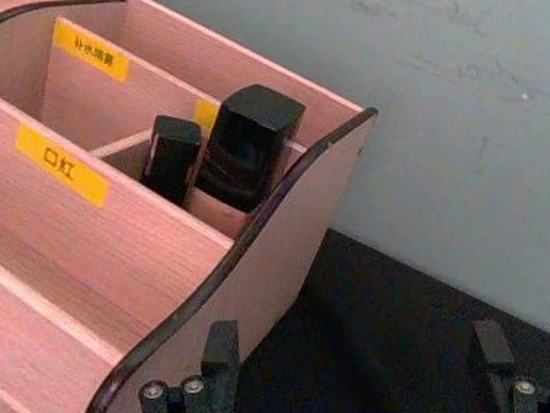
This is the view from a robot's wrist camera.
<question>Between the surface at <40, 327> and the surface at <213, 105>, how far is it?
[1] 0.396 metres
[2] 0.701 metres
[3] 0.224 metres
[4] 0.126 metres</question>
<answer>4</answer>
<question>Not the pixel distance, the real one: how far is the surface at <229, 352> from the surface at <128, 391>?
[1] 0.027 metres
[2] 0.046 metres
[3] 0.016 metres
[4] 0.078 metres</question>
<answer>2</answer>
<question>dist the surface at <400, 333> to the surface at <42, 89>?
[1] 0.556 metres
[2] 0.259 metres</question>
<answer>2</answer>
